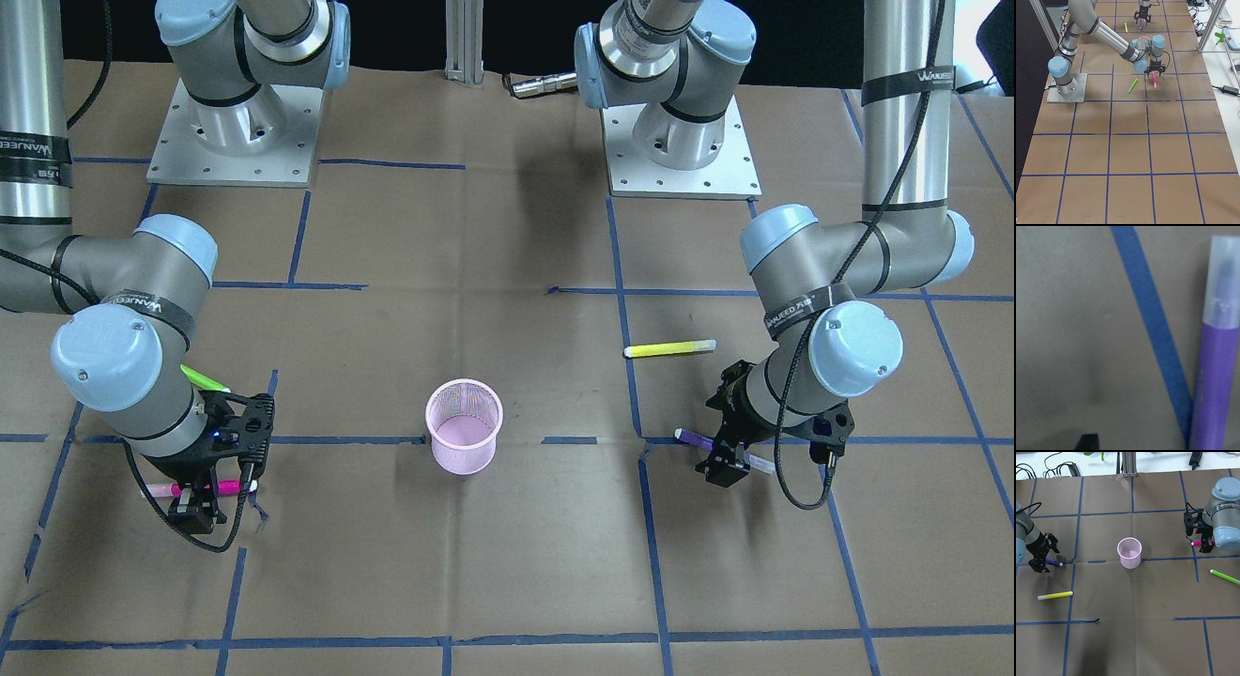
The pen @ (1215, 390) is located 36mm from the end effector's fingertips.
